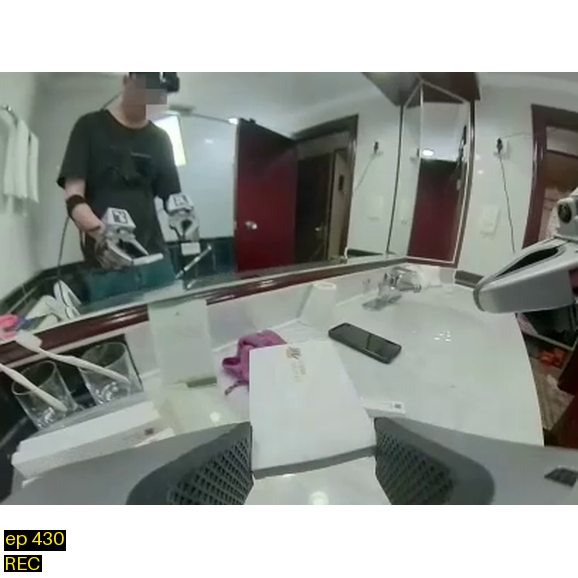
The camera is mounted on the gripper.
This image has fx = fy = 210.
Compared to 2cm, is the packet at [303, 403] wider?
yes

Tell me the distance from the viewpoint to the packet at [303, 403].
Around 10.3cm.

